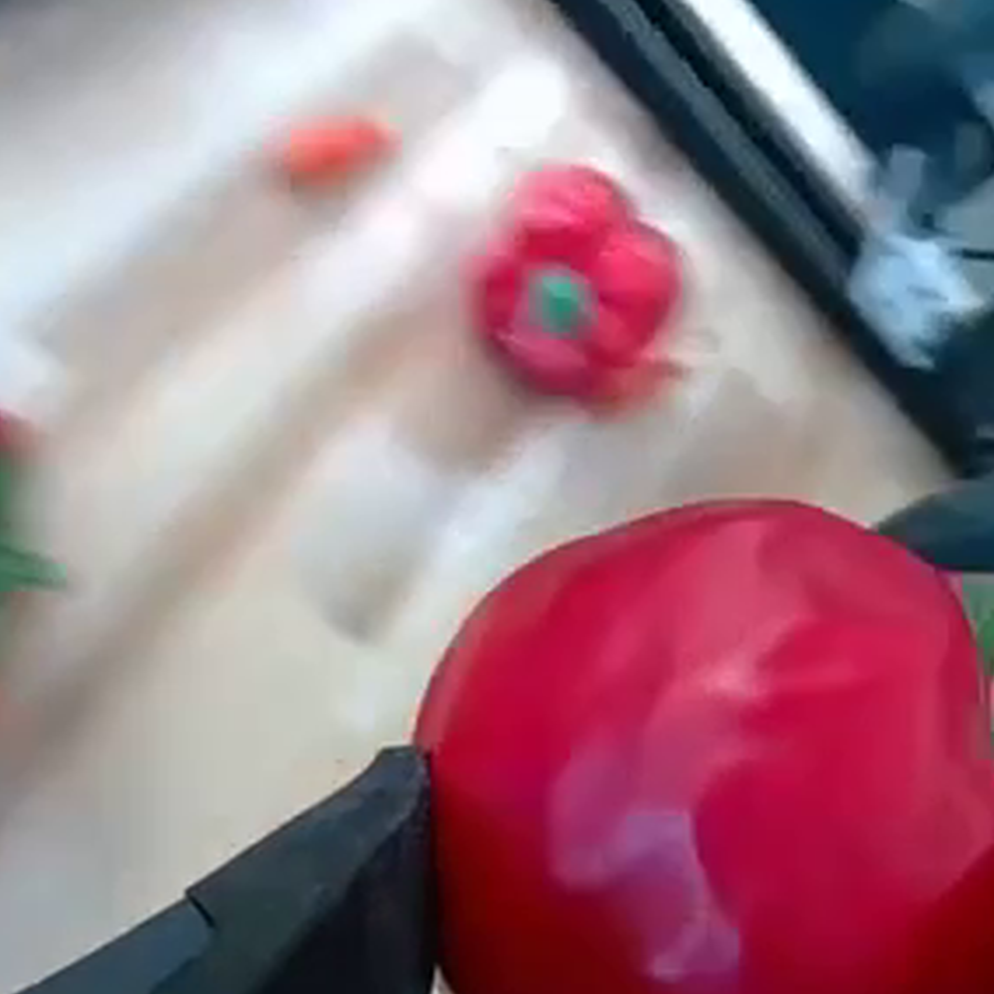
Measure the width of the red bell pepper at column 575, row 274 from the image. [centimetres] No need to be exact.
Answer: It measures about 6cm.
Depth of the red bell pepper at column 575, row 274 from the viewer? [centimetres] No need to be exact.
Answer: The depth is 36cm.
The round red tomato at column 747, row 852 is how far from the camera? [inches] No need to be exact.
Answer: The depth is 3in.
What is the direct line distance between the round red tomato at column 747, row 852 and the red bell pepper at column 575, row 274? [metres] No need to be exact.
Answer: Looks like 0.30m.
